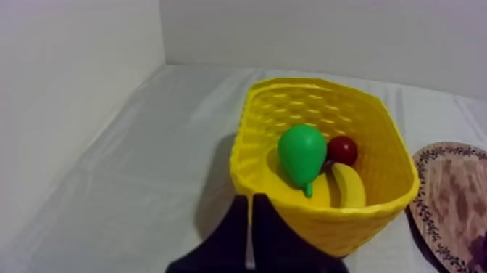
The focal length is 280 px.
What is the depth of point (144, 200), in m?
0.367
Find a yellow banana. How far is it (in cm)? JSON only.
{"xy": [348, 188], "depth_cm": 33.2}
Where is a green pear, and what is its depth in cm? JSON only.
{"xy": [301, 154], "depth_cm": 35.3}
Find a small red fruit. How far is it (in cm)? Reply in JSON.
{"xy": [342, 150], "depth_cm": 36.7}
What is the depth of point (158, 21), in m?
0.664
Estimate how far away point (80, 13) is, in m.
0.391
